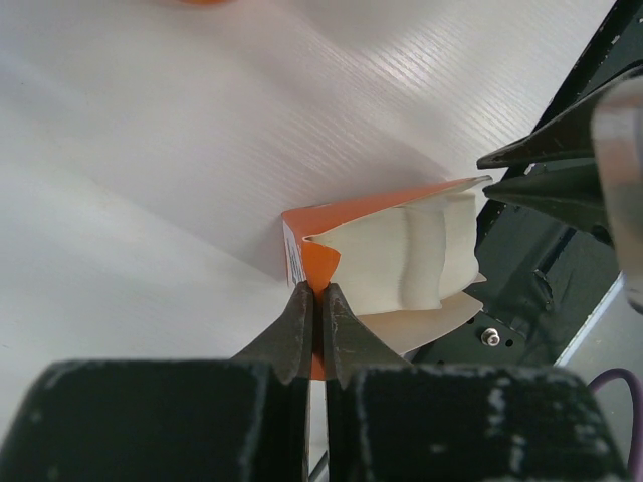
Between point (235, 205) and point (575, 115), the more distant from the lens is point (235, 205).
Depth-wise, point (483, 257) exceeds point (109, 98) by 5.6 cm.
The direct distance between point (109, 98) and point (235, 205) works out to 9.8 cm.
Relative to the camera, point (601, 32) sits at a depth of 27.1 cm.
